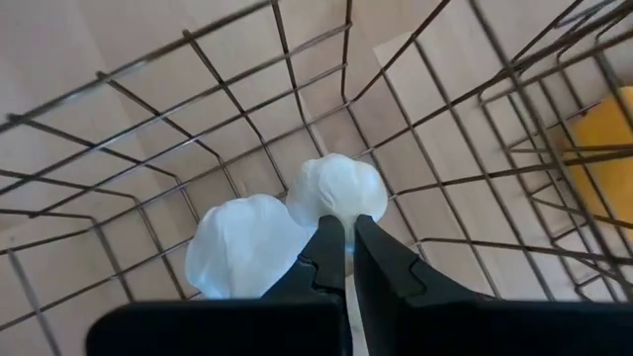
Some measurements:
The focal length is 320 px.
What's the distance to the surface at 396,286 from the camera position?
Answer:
6.2 cm
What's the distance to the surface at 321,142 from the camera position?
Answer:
18.3 cm
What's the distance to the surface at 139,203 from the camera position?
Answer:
17.9 cm
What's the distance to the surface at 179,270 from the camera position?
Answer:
17.8 cm
